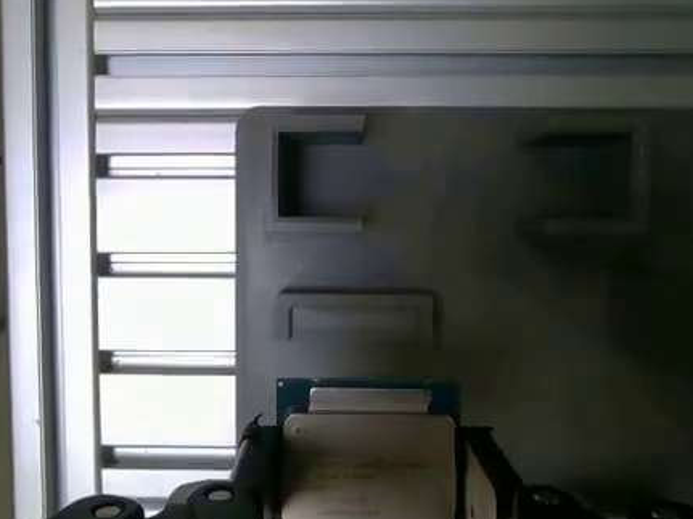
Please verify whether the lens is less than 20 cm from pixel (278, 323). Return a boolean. False
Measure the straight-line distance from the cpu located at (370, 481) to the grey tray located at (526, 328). Around 0.119 m
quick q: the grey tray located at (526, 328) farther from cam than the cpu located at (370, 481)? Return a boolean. True
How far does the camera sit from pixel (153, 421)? Around 0.256 m
